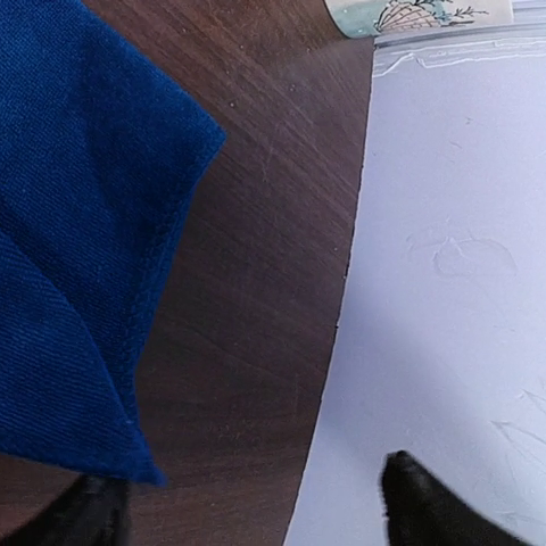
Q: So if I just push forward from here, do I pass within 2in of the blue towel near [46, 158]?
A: no
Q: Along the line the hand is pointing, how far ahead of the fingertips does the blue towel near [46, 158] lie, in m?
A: 0.044m
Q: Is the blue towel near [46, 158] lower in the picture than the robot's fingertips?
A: no
